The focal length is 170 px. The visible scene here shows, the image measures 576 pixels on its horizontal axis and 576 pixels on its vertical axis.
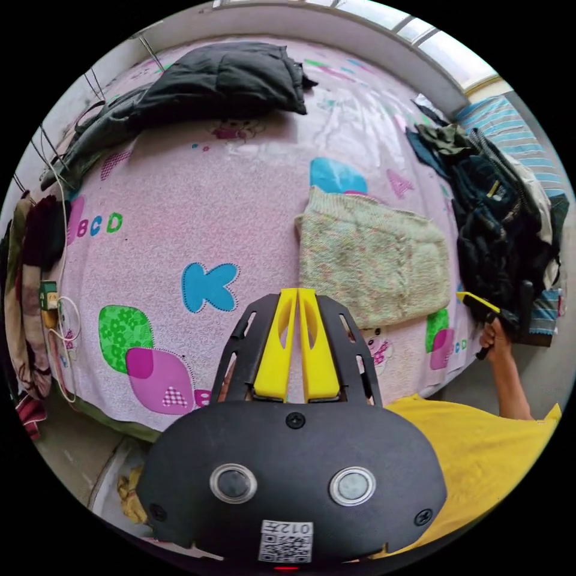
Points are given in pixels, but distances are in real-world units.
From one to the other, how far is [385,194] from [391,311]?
29.4 centimetres

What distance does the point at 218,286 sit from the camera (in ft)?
0.871

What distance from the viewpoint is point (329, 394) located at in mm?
61

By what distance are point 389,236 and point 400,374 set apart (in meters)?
0.347

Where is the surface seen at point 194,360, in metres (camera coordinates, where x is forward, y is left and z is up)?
(0.256, 0.170, -0.120)

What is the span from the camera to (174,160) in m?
0.236

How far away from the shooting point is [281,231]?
289 mm

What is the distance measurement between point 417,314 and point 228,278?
419 millimetres

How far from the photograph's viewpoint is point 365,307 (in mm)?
293

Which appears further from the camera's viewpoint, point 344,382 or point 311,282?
point 311,282

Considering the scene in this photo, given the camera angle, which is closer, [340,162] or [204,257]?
[204,257]

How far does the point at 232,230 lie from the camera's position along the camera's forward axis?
0.269 metres

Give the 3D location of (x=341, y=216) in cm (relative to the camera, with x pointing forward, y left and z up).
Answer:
(26.9, -8.9, 13.3)

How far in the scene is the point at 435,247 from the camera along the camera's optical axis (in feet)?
1.111

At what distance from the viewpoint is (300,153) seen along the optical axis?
29.5cm

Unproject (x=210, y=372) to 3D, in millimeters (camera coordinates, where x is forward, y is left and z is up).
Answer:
(263, 143, -142)

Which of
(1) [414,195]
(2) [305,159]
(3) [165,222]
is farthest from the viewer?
(1) [414,195]

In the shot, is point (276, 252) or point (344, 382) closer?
point (344, 382)

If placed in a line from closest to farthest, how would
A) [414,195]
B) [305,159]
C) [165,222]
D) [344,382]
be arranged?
1. [344,382]
2. [165,222]
3. [305,159]
4. [414,195]

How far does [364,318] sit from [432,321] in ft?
0.956

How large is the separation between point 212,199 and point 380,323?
0.400m

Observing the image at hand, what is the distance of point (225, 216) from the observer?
265 mm

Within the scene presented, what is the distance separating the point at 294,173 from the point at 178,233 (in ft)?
0.824
